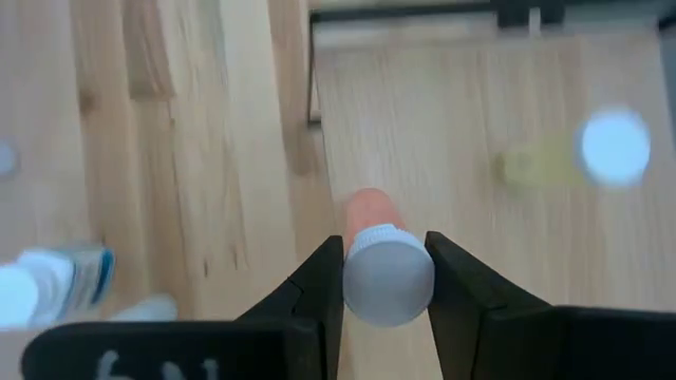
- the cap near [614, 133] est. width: 2.6 centimeters
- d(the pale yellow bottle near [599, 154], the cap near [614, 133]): 1.0 centimeters
